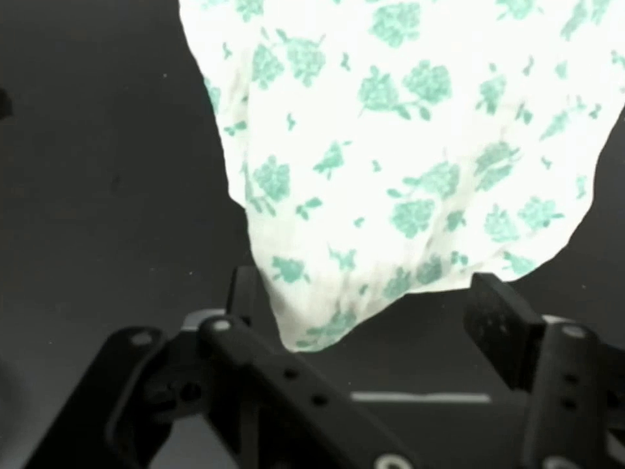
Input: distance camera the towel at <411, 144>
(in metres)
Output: 0.149 m.
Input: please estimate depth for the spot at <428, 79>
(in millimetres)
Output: 145 mm.
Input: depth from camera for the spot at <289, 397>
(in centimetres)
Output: 8.7 cm.
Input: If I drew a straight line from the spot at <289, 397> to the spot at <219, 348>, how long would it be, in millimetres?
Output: 28 mm.
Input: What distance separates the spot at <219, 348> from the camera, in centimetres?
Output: 10.9 cm.
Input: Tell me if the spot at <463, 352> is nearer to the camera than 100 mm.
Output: No.
